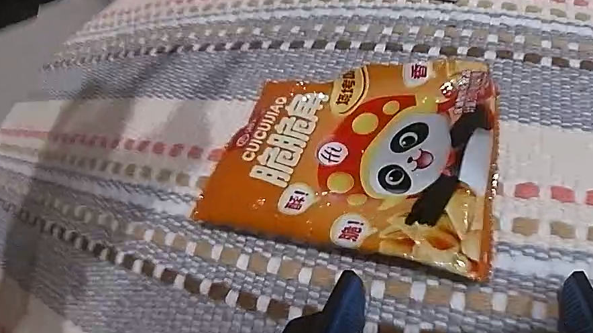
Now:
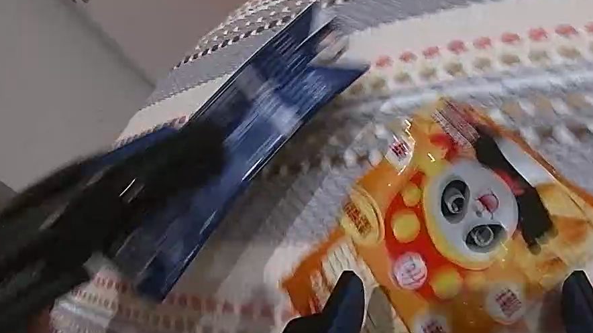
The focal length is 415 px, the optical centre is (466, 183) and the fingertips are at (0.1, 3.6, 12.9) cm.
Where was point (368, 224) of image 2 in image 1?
[348, 98]
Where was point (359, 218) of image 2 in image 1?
[348, 88]
